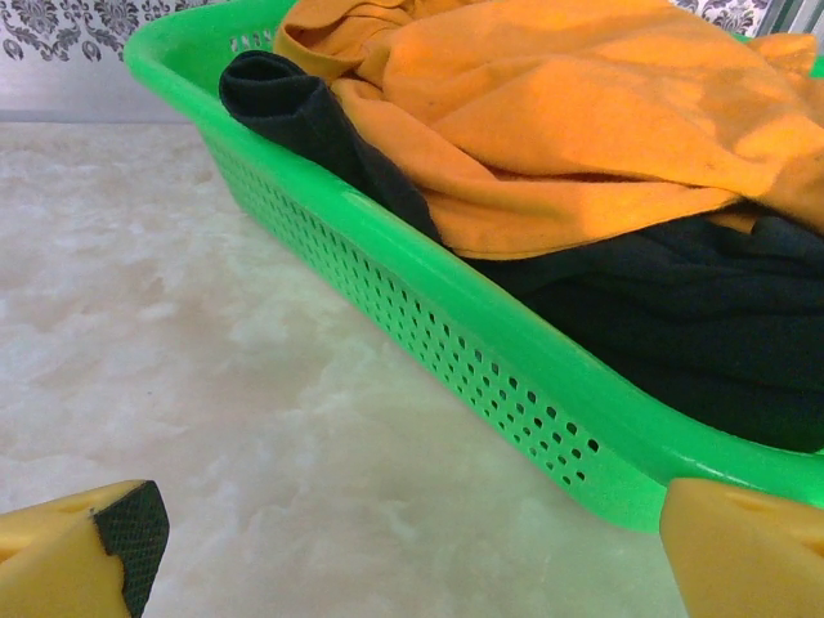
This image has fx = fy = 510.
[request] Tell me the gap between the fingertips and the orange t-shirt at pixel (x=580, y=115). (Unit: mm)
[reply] 148 mm.
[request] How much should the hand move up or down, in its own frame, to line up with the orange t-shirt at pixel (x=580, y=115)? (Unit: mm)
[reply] Up: 58 mm.
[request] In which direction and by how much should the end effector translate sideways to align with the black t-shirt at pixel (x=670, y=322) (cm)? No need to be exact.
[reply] Right: 8 cm.
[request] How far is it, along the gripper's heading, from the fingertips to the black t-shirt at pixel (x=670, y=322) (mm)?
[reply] 66 mm.
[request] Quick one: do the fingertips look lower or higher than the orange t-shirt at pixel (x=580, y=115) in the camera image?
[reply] Lower.
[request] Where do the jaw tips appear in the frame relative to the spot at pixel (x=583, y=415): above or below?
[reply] Below.
